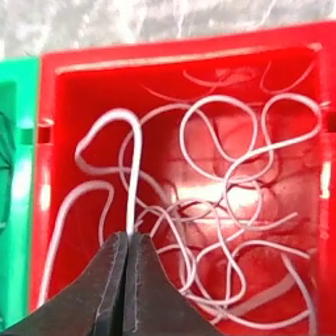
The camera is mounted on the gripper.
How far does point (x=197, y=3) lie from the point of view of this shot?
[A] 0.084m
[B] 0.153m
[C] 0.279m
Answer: C
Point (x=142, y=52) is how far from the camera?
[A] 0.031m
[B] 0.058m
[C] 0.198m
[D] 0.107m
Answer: C
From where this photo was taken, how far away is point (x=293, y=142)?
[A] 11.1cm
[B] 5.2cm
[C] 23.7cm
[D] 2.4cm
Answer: C
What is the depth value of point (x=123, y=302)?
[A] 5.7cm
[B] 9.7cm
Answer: B
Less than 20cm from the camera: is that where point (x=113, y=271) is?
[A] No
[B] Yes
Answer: B
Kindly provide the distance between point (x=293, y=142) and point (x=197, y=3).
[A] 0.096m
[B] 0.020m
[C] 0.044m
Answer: A
